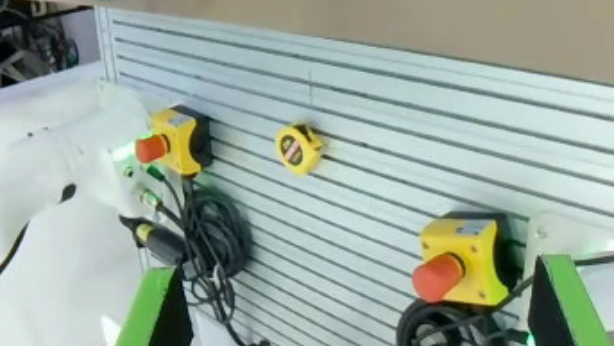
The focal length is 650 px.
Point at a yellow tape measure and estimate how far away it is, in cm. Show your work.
Pixel: (299, 147)
Edge pixels: (281, 131), (316, 165)
Apparent size = sqrt((316 - 281)^2 + (165 - 131)^2) = 49 px
Physical size ≈ 6.2 cm
Depth = focal length * physical size / apparent size = 650 * 6.2 / 49 = 82.2 cm
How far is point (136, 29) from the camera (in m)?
0.993
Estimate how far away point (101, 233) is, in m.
1.943
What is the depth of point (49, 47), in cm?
313.1
